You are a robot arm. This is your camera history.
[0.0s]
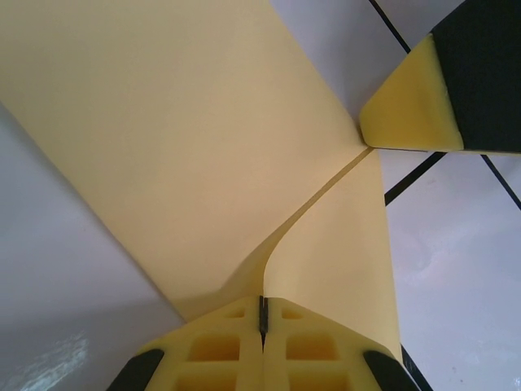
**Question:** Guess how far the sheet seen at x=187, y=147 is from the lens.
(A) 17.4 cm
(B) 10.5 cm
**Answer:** B

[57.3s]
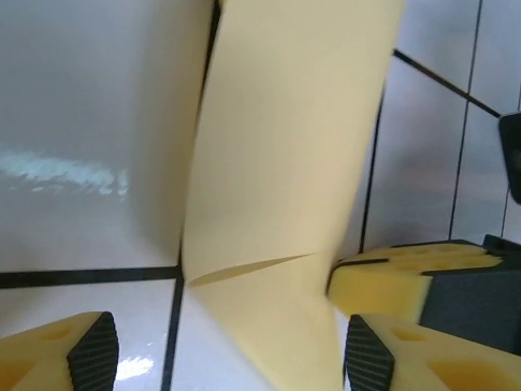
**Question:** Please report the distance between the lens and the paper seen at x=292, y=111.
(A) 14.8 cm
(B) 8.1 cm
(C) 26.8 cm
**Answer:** A

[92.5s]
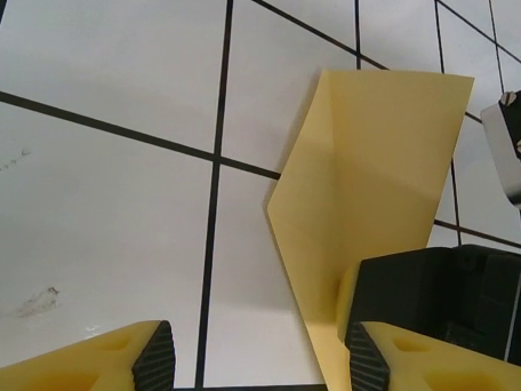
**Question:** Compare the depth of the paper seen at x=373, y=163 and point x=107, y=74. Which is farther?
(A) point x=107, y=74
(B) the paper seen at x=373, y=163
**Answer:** B

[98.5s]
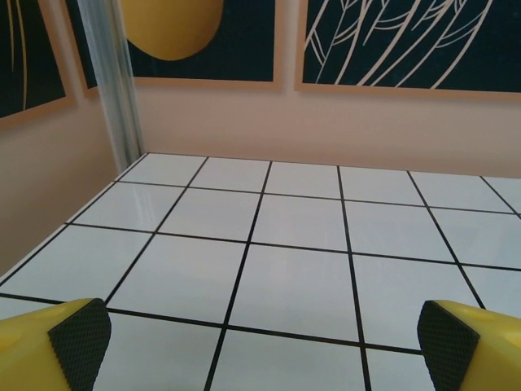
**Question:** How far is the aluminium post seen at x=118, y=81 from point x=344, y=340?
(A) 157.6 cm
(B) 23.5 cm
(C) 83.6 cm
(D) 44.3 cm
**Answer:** D

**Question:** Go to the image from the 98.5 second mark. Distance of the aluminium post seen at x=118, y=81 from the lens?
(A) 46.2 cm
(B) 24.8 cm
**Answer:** A

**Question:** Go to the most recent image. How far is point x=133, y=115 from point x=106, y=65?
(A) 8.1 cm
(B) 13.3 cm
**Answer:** A

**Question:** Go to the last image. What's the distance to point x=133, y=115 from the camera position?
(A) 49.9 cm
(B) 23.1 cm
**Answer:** A

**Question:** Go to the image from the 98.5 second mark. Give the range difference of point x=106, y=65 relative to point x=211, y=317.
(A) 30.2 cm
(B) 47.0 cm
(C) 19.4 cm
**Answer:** C

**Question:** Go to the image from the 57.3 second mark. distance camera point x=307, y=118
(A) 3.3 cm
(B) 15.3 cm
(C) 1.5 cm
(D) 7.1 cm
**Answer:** B

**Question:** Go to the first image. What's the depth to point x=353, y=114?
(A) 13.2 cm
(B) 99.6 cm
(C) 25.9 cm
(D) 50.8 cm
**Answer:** A

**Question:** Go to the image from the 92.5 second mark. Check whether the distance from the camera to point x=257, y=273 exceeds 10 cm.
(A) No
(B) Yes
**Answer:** B

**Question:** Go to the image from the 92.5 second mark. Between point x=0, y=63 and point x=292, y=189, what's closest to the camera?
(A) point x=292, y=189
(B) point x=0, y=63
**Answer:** B

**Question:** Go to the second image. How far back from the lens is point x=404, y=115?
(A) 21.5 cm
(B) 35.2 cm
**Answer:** A

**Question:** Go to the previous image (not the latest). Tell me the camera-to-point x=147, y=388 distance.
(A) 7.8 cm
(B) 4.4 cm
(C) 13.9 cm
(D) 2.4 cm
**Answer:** A

